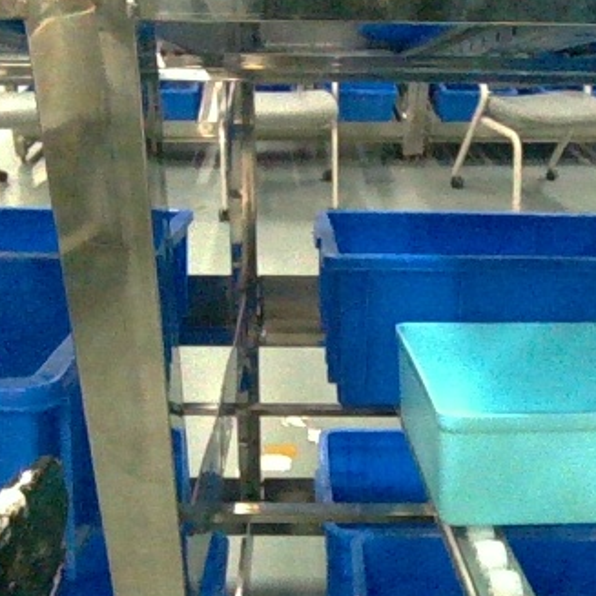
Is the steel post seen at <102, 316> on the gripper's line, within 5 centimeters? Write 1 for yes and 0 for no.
0
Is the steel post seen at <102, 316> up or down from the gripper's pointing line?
down
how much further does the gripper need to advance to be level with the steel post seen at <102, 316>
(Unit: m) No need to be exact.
0.18
